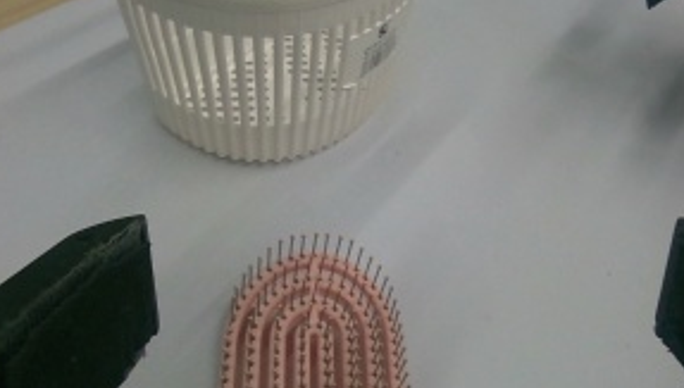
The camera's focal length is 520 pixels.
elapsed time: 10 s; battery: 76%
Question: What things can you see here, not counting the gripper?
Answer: A hairbrush and a slatted basket

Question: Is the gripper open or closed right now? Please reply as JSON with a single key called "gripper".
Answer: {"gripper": "open"}

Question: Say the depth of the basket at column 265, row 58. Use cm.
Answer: About 22.0 centimeters.

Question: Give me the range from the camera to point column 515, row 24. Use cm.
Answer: About 39.8 centimeters.

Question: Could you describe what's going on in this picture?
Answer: A wrist camera looks down at a pale surface where a pink hairbrush lies with its bristles facing up. Behind it stands a cream-coloured plastic basket with slatted sides. Dark gripper fingers show at the left and right edges of the view.

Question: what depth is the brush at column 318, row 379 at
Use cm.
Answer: About 20.0 centimeters.

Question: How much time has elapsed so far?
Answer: So far, 10 s have elapsed.

